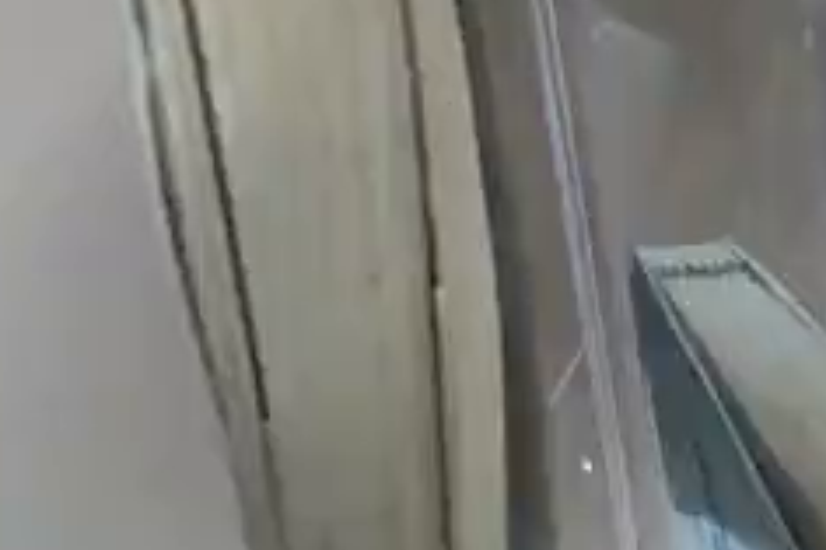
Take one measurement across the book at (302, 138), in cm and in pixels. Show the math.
Physical size ≈ 2.1 cm
Edge pixels: (156, 174), (472, 97)
Apparent size = √((472 - 156)² + (174 - 97)²) = 325 px
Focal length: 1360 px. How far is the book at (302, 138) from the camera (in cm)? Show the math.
Distance from the camera = focal length · physical size / apparent size = 1360 · 2.1 / 325 = 8.8 cm
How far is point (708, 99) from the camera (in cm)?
33.2
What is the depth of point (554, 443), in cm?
37.7
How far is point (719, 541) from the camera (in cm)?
24.2
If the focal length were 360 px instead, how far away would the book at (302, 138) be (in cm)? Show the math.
Distance from the camera = focal length · physical size / apparent size = 360 · 2.1 / 325 = 2.3 cm
